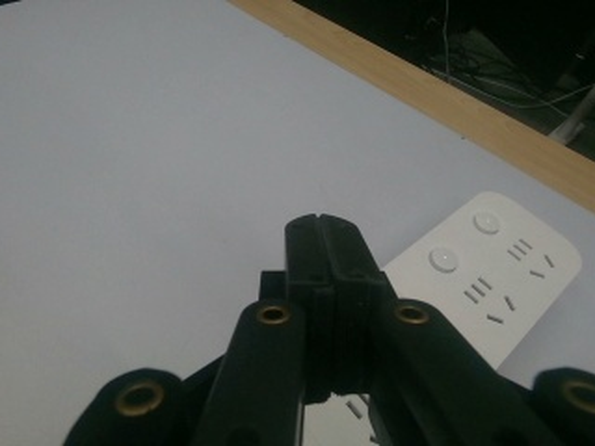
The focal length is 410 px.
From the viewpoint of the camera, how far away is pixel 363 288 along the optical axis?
75 mm

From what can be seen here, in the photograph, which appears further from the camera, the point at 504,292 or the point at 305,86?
the point at 305,86

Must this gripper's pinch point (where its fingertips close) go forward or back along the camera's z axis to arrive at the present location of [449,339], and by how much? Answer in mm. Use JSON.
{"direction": "back", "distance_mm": 49}

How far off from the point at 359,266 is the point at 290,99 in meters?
0.286

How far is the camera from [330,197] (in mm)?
277

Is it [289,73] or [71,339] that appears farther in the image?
[289,73]

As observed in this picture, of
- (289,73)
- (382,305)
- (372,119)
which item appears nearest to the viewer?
(382,305)

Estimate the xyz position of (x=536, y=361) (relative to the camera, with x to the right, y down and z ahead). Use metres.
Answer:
(0.129, 0.075, 0.226)

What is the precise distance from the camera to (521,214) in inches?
9.67

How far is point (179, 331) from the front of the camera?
0.204 metres

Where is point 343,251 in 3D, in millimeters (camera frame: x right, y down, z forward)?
(9, 6, 84)

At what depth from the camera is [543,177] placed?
341 millimetres

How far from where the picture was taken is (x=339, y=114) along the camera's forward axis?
336 millimetres

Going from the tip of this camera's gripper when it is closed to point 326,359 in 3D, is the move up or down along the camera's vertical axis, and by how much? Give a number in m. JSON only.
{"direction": "down", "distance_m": 0.019}

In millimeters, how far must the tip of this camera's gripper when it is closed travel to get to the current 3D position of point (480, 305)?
129

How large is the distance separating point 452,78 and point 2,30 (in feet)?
5.752

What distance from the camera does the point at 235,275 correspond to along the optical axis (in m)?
0.229

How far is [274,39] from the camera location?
1.305 feet

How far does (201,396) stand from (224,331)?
15.1 cm

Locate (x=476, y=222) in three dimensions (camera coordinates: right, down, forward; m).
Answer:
(0.102, -0.001, 0.237)

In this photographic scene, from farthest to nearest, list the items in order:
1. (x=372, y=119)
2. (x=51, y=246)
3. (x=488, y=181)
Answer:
1. (x=372, y=119)
2. (x=488, y=181)
3. (x=51, y=246)

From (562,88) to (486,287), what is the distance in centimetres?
173.1

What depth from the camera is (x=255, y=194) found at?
270 mm

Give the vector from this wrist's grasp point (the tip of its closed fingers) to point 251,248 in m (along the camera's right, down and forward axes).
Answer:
(-0.030, 0.009, 0.129)

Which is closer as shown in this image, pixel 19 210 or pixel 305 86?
pixel 19 210

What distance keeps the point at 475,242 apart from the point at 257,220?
0.416 feet
